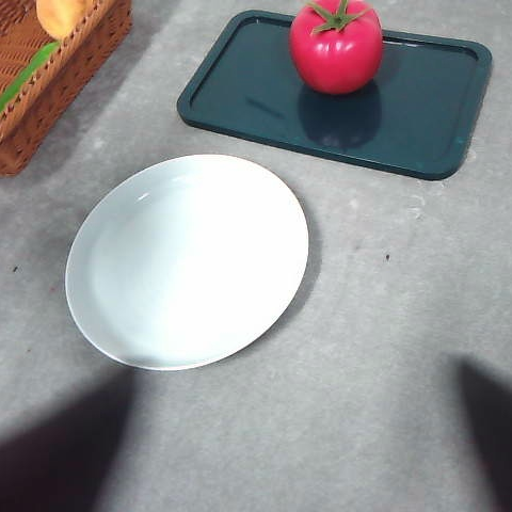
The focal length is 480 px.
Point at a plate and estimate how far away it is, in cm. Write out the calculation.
Pixel: (187, 261)
Edge pixels: (77, 325), (297, 199)
Size in pixels = sqrt((297 - 77)^2 + (325 - 199)^2) = 254 px
True size: about 18.4 cm
Depth = focal length * true size / size in pixels = 480 * 18.4 / 254 = 34.8 cm
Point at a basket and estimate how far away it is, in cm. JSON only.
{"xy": [43, 96], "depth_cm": 43.9}
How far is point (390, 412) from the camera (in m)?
0.306
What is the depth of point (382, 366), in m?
0.322
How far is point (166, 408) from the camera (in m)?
0.324
